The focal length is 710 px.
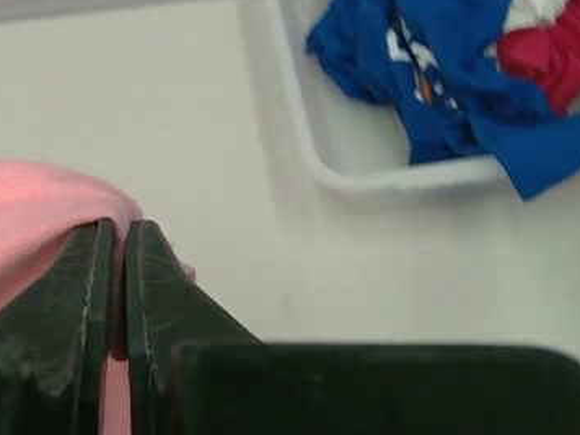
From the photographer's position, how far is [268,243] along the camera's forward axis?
62.1 cm

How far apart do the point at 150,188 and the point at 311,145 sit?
0.598ft

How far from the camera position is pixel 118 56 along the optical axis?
74.2 centimetres

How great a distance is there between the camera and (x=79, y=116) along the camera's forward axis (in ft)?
2.296

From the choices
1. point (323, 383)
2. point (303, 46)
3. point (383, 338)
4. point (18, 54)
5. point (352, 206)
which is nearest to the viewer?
point (323, 383)

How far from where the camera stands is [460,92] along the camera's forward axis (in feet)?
1.892

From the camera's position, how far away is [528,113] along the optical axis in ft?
1.922

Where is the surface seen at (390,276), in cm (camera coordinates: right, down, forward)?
(7.7, 4.6, 60.5)

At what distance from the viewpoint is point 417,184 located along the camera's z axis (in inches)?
20.75

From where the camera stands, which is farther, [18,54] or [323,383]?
[18,54]

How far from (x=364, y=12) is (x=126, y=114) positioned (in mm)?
254

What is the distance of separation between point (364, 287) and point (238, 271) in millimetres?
102

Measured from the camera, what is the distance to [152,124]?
692mm

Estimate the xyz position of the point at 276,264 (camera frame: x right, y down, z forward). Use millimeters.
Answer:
(-14, 39, 611)

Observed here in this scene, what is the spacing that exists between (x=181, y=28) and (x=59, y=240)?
2.179ft

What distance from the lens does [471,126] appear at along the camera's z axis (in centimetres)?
54.8

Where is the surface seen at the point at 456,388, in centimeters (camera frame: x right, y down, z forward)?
(0.8, 0.8, 3.7)

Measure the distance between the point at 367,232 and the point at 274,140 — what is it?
12.5 centimetres

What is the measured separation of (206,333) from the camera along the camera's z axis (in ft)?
0.285

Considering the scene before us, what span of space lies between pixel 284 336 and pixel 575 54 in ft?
1.032

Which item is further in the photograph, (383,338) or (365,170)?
(365,170)

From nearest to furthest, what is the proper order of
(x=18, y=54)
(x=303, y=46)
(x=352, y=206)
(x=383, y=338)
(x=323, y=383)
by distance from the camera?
(x=323, y=383)
(x=383, y=338)
(x=352, y=206)
(x=303, y=46)
(x=18, y=54)

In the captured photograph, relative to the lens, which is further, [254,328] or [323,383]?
[254,328]
